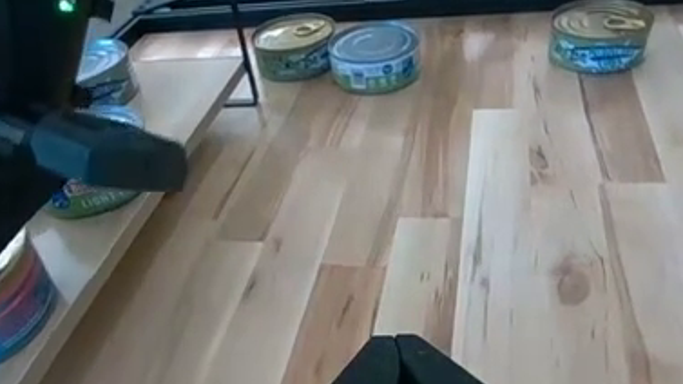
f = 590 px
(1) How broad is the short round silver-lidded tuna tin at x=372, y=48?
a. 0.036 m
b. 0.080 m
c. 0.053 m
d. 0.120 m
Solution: b
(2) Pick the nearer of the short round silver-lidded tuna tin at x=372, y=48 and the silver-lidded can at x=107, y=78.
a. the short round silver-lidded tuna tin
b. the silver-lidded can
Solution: b
